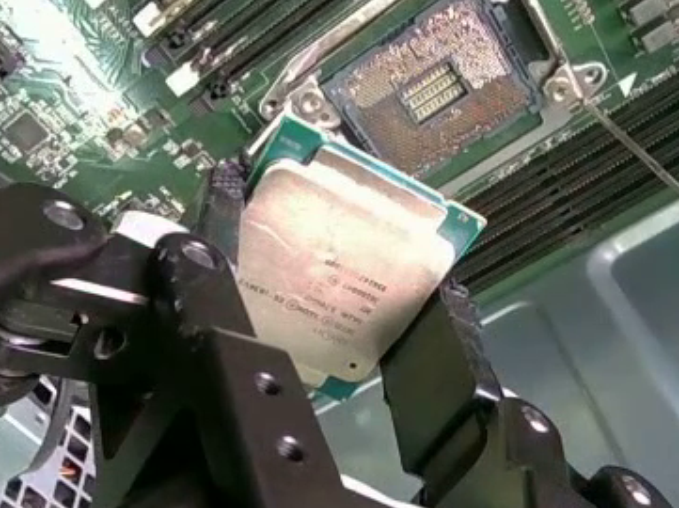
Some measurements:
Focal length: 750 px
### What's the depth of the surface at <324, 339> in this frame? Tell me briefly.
The camera sees the surface at <324, 339> at a depth of 6.2 inches.

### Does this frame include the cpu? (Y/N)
Y

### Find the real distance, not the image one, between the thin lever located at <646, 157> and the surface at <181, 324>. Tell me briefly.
Straight-line distance, the thin lever located at <646, 157> to the surface at <181, 324>: 8.8 inches.

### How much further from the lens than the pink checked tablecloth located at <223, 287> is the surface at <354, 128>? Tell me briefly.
No pink checked tablecloth in view, so I can't say.

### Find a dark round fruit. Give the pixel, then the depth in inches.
I can't see the dark round fruit here.

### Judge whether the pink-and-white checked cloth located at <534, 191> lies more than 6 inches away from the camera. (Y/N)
I can't tell, because I don't see any pink-and-white checked cloth.

